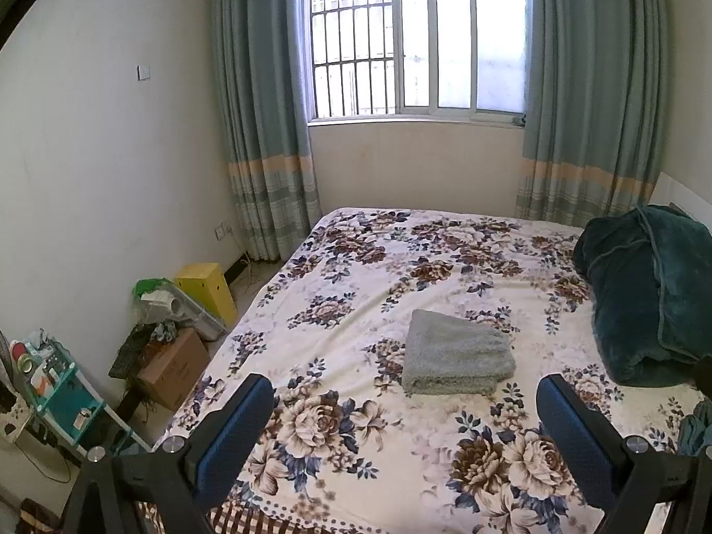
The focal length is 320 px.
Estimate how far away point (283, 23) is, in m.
1.315
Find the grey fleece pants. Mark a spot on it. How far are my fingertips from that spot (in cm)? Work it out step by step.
Where the fingertips would meet: pixel (403, 364), depth ≈ 13.1 cm
Grey fleece pants: pixel (456, 353), depth ≈ 84.1 cm
Ahead = object depth − fingertip depth = 84.1 − 13.1 = 71.0 cm
Right of the fingertips ≈ 14.1 cm
Down from the fingertips ≈ 16.2 cm
Total distance = √(ahead² + right² + down²) = √(71.0² + 14.1² + 16.2²) = 74.2 cm
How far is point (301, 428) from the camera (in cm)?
72.2
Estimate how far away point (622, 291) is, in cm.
85.1
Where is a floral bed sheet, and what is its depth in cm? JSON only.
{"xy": [349, 293], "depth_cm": 117.5}
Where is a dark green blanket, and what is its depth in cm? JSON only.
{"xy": [662, 299], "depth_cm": 71.8}
